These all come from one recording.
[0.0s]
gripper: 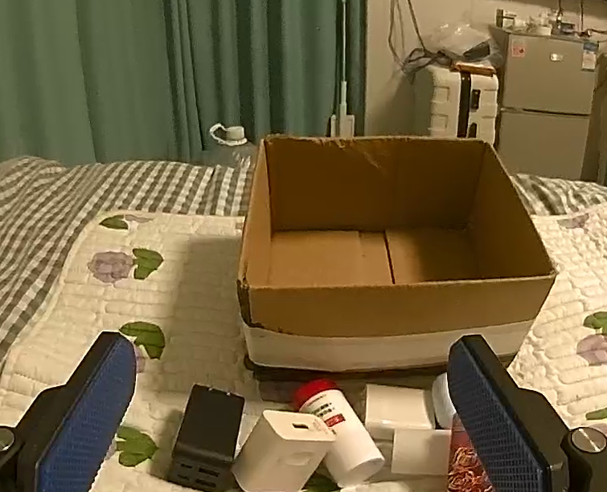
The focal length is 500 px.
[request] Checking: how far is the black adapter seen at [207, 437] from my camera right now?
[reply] About 1.0 ft
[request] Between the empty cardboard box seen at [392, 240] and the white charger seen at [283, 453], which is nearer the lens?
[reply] The white charger
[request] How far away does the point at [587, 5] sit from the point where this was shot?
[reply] About 5.8 ft
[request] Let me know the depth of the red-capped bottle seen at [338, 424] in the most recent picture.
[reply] About 1.0 ft
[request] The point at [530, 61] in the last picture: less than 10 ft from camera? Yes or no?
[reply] Yes
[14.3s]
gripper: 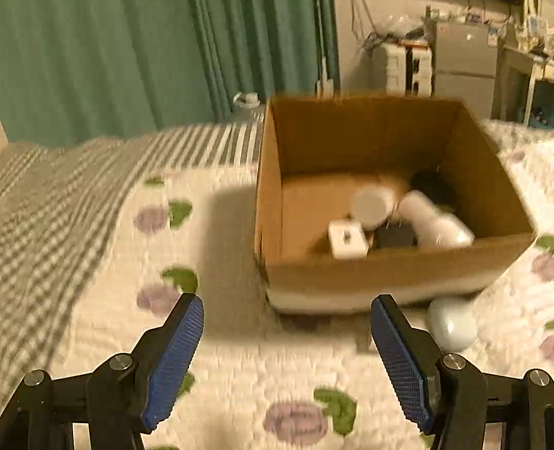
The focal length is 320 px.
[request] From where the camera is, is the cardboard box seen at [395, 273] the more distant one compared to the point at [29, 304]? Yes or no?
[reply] No
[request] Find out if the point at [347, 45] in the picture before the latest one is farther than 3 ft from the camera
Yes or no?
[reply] Yes
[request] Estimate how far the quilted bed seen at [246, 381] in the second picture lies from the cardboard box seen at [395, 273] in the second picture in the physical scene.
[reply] About 0.5 ft
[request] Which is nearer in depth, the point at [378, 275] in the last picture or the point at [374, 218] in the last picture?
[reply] The point at [378, 275] in the last picture
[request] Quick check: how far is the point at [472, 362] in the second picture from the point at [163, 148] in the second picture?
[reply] About 1.7 ft
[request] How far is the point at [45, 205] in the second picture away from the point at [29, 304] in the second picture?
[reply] About 0.7 ft
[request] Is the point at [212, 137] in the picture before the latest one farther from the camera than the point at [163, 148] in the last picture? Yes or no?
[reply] Yes
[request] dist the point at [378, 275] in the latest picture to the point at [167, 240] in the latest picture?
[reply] About 0.8 ft
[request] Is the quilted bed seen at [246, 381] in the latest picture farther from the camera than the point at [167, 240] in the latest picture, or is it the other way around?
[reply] The point at [167, 240] in the latest picture
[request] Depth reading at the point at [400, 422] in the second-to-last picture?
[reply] About 1.1 ft
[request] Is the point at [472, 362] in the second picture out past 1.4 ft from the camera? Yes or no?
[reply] No
